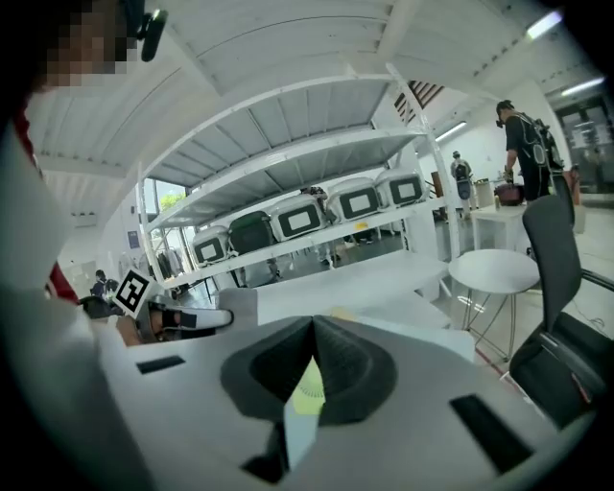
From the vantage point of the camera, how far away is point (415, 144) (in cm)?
332.9

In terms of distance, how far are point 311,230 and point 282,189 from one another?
1.788ft

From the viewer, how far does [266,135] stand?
3.168 ft

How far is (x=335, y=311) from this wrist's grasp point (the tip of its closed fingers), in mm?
551

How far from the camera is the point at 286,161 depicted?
639 mm

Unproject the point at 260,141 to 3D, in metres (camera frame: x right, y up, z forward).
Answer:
(-0.432, 0.851, 1.016)

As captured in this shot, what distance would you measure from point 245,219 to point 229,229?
128 mm

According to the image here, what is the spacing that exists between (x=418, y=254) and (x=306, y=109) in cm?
142.3

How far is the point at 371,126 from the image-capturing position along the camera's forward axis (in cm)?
111.1

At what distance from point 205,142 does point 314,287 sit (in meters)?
1.324

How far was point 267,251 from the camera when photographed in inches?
26.84

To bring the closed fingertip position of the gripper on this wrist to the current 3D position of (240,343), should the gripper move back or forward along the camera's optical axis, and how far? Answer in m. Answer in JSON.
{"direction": "back", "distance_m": 0.046}

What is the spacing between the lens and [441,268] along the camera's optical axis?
728mm

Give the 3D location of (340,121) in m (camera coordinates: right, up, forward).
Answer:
(0.239, 1.059, 1.017)

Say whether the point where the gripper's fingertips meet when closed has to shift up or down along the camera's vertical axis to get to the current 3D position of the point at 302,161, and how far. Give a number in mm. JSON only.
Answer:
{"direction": "up", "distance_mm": 525}

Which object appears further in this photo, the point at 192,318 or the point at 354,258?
the point at 354,258

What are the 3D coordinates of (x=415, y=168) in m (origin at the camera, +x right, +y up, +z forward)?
(0.903, 0.659, 1.018)

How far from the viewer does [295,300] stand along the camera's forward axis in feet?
2.995

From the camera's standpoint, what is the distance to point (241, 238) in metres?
0.883

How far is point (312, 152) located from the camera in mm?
630

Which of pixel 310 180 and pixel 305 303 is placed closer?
pixel 305 303

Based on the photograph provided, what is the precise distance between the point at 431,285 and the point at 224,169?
2369mm

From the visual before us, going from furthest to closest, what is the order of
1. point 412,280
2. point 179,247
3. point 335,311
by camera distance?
point 179,247, point 412,280, point 335,311

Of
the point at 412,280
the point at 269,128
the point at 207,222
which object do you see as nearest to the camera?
the point at 412,280

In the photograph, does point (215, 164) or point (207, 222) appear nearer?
point (215, 164)

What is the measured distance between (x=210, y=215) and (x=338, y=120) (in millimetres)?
1403

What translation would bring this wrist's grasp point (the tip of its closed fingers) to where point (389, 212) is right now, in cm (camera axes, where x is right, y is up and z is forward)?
(38.7, 20.6, 54.4)
